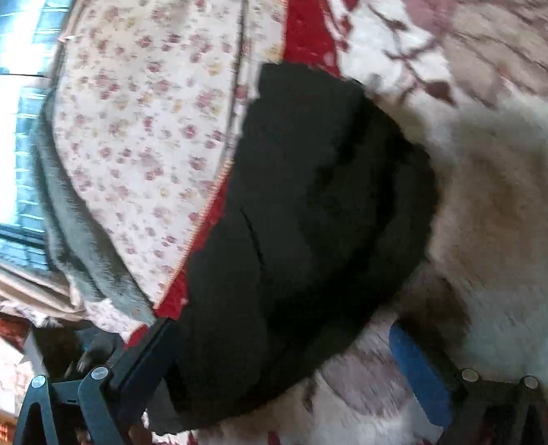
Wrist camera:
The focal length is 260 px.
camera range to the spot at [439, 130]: 0.111 meters
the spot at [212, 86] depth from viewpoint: 0.392 meters
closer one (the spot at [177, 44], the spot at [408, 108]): The spot at [408, 108]
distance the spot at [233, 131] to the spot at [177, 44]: 0.231 meters
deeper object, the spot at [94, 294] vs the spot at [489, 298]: The spot at [94, 294]
